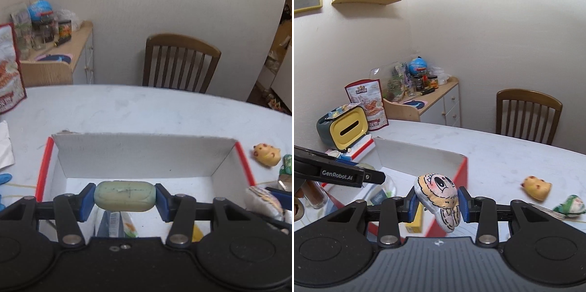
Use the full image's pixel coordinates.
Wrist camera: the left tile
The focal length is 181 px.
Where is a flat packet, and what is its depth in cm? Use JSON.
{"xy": [117, 223], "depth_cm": 19.4}
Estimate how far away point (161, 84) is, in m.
1.044
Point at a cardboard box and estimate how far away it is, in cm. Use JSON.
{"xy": [144, 154], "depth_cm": 25.4}
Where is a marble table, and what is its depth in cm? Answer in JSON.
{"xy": [130, 107], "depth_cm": 41.9}
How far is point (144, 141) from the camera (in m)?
0.234
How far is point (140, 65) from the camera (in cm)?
103.5
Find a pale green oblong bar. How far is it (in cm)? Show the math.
Location: (125, 196)
Edge pixels: (94, 196), (155, 196)
Apparent size = 155 - 94 = 61 px
Physical size ≈ 4.3 cm
Distance from the camera = focal length × physical size / apparent size = 181 × 4.3 / 61 = 12.8 cm
